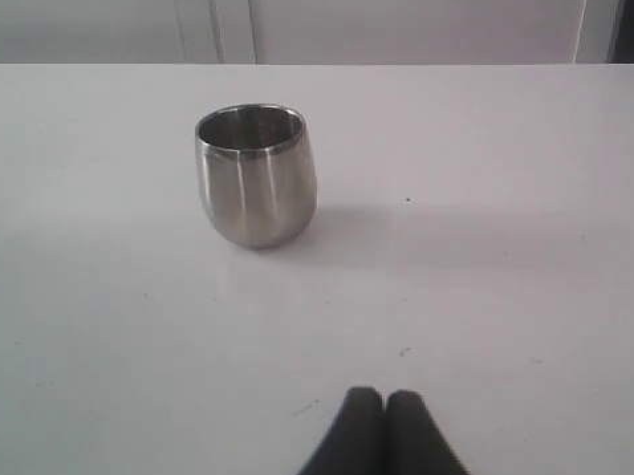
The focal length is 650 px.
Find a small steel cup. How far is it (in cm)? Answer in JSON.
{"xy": [255, 153], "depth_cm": 38.6}
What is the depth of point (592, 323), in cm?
37.5
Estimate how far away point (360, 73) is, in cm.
69.3
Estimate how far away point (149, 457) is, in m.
0.31
